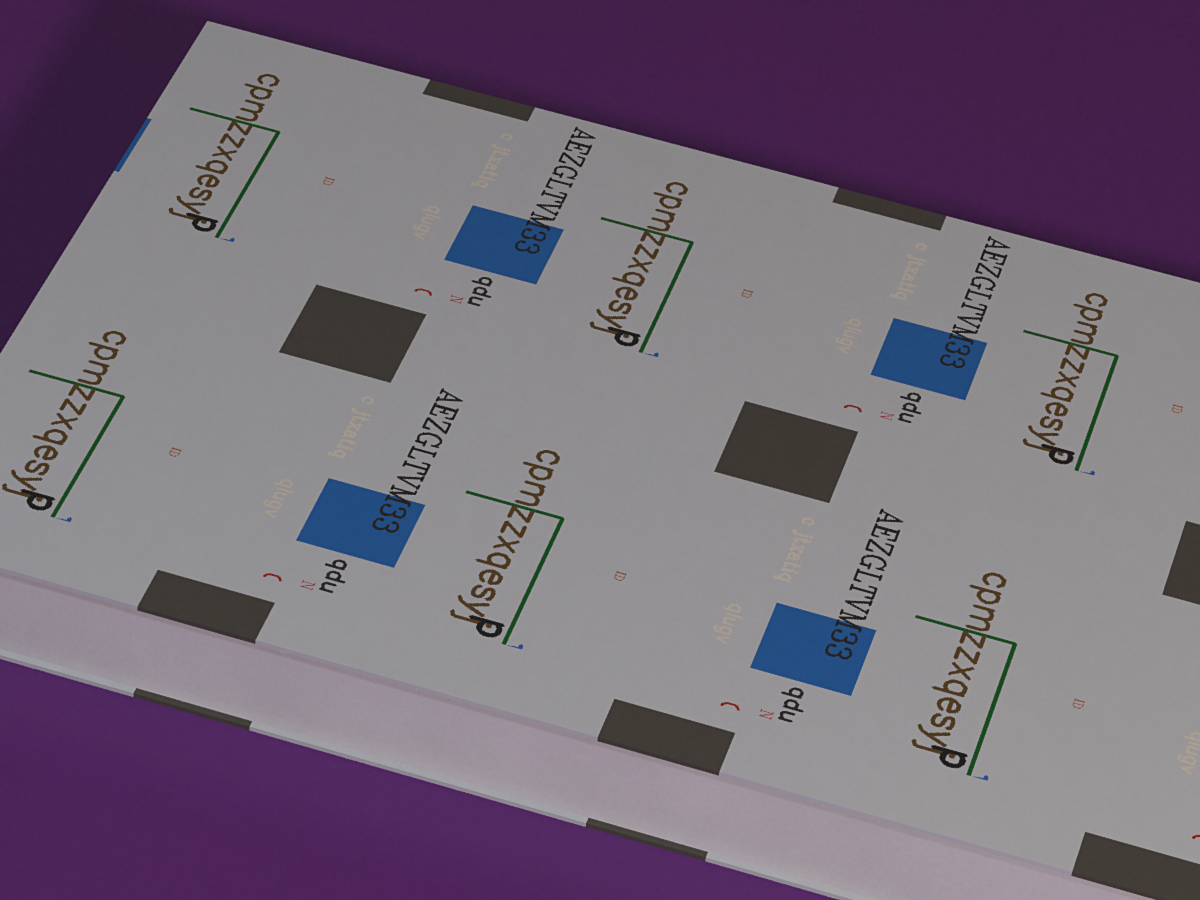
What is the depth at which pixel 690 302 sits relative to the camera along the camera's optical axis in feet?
3.237

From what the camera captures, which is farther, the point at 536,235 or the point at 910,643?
the point at 536,235

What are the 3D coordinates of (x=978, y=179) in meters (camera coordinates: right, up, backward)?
(0.080, 0.057, -1.062)

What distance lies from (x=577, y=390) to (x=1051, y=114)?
0.167m

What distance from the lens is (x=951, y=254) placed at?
3.299 ft

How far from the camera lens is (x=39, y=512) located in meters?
0.924

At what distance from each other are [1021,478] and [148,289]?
0.173m

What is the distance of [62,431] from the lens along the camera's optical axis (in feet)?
3.088

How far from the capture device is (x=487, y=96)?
40.52 inches

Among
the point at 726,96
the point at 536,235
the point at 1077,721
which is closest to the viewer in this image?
the point at 1077,721

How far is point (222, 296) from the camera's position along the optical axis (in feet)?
3.198

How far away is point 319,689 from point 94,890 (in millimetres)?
57

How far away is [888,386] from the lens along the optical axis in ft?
3.194

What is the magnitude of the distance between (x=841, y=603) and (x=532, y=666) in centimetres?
6.1

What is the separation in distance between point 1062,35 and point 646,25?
0.092 meters

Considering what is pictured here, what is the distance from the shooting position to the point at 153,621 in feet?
2.991

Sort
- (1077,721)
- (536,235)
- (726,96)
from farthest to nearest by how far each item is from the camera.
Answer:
(726,96), (536,235), (1077,721)

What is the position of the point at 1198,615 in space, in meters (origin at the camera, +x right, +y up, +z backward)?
(0.112, -0.031, -0.933)

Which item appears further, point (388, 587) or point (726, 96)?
point (726, 96)

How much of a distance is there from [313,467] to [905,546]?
0.112 meters

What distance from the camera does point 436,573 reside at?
0.922m

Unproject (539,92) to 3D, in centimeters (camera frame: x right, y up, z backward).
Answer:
(-1.3, 7.6, -107.0)
